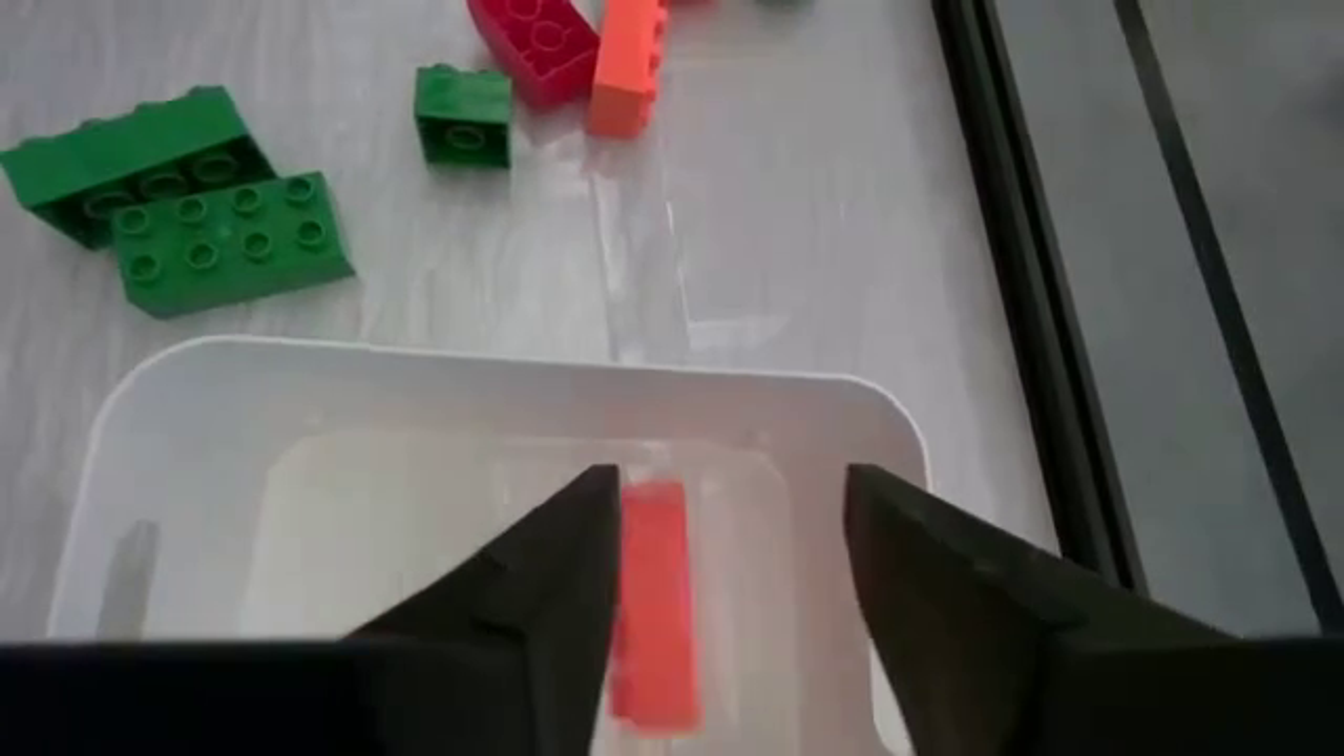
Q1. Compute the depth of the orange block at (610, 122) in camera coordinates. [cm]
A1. Looks like 26.9 centimeters.

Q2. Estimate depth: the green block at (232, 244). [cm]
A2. That's 22.0 centimeters.

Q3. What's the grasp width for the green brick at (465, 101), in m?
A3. roughly 0.032 meters

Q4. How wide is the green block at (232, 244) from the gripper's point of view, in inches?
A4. 1.4 inches wide.

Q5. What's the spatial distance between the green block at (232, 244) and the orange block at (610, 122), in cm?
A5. Straight line: 14.1 centimeters.

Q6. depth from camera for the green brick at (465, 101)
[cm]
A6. 23.8 centimeters, roughly.

